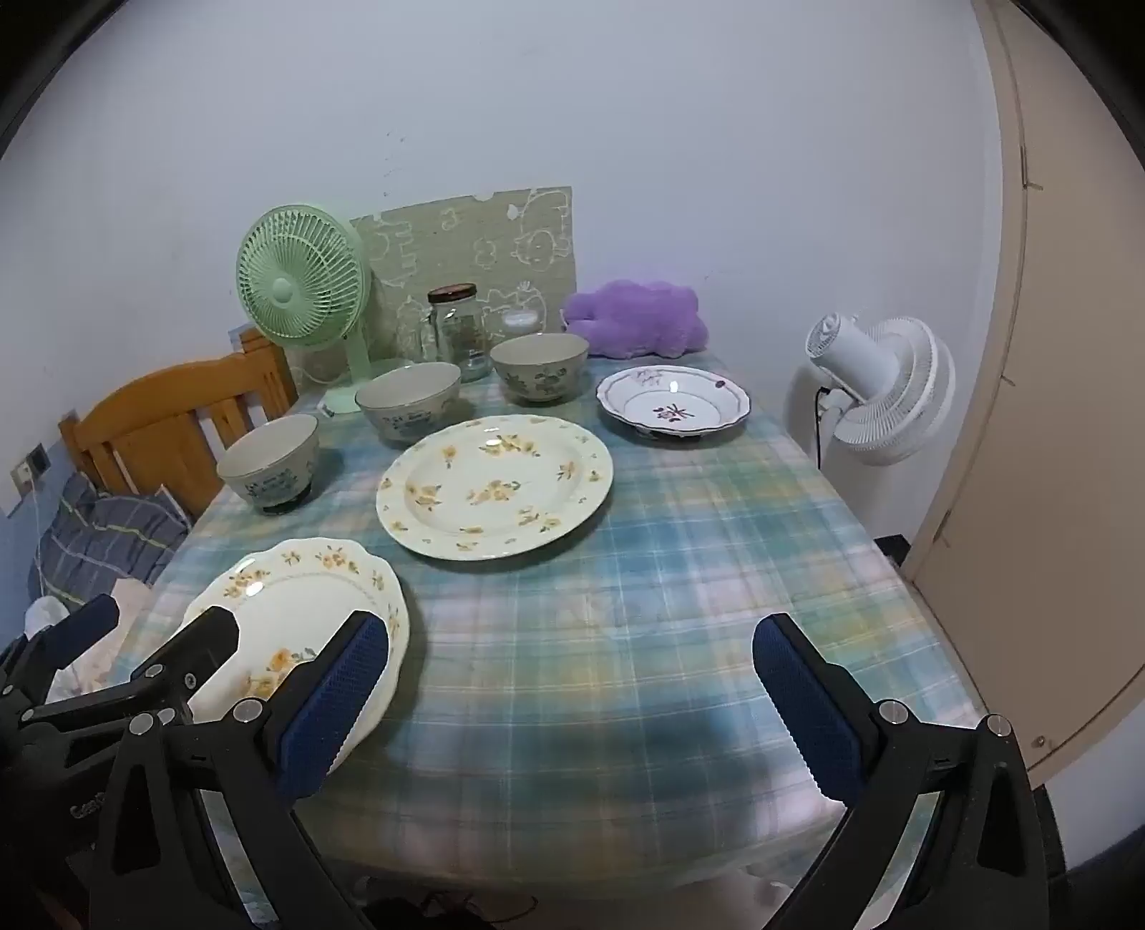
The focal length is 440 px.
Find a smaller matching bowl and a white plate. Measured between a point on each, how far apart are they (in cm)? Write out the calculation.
Smaller matching bowl: pixel (538, 366), depth: about 47.4 cm
White plate: pixel (494, 486), depth: about 40.0 cm
Offset across the image: about 13.7 cm
Depth offset = 47.4 - 40.0 = 7.4 cm
Total distance = sqrt(offset across the image^2 + depth offset^2) = sqrt(13.7^2 + 7.4^2) = 15.6 cm
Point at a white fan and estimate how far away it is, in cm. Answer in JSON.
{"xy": [892, 373], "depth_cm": 56.5}
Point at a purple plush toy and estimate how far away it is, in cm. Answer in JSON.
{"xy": [626, 321], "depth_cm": 62.6}
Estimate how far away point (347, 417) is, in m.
0.568
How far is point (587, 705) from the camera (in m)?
0.231
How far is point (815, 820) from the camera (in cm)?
15.4
